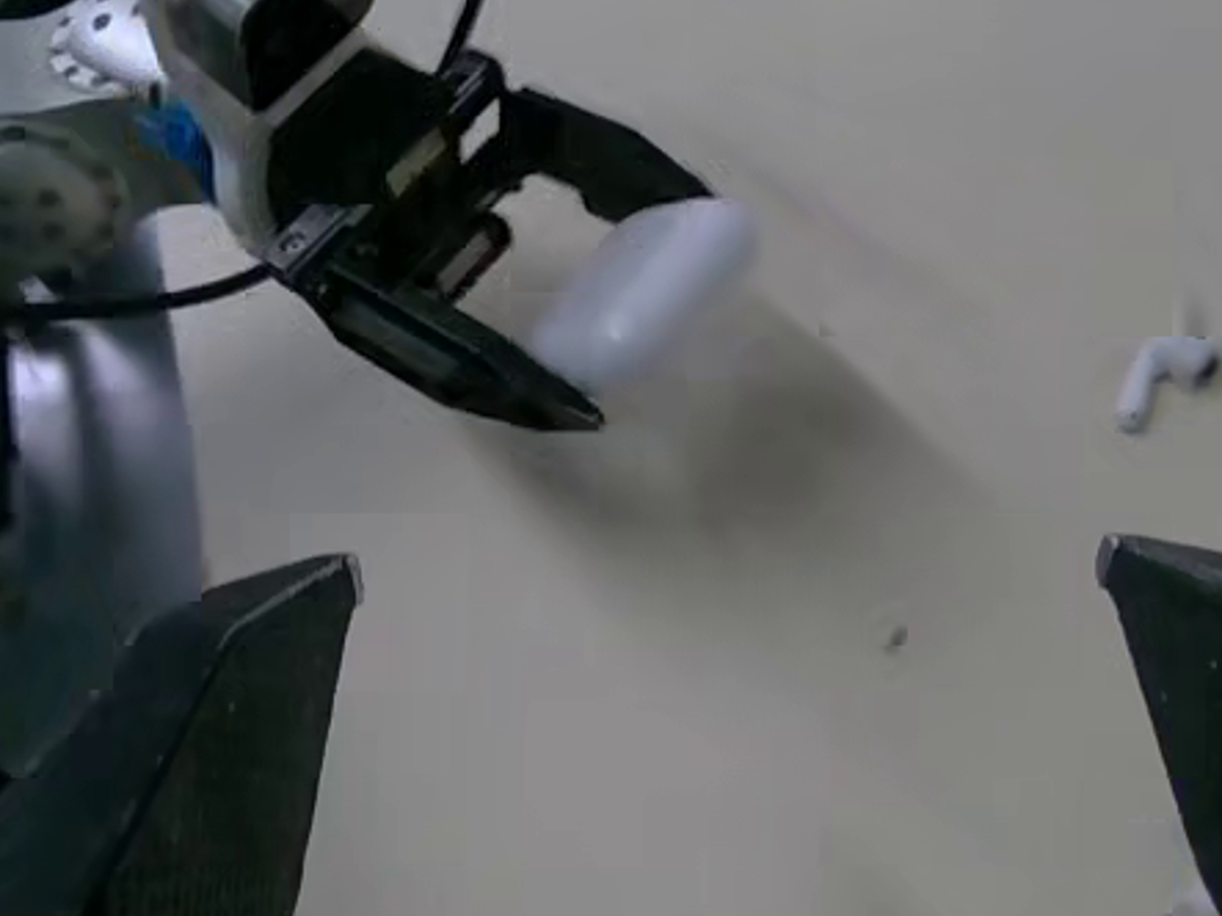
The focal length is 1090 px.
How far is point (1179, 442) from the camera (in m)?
0.252
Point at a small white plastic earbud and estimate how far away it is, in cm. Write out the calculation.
Location: (663, 263)
Opposite edges: (558, 374), (727, 200)
Span in the image = sqrt((727 - 558)^2 + (374 - 200)^2) = 243 px
Physical span: about 5.8 cm
Depth = focal length * physical span / span in the image = 1090 * 5.8 / 243 = 26.0 cm
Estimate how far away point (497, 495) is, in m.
0.328
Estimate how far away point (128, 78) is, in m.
0.273
